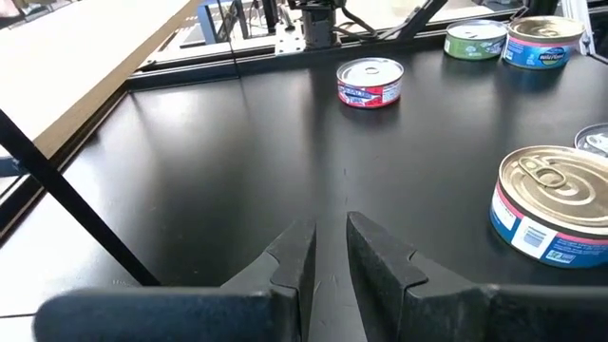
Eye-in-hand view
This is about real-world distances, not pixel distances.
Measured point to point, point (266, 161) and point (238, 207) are 69 millimetres apart.
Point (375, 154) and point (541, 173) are 142 millimetres apart.
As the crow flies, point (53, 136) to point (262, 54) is 457 millimetres.
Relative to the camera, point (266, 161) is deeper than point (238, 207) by 47 millimetres.
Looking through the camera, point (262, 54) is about 559 millimetres away.
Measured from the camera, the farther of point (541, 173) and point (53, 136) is point (541, 173).
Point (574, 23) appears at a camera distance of 407 millimetres.
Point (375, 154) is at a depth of 322 millimetres.
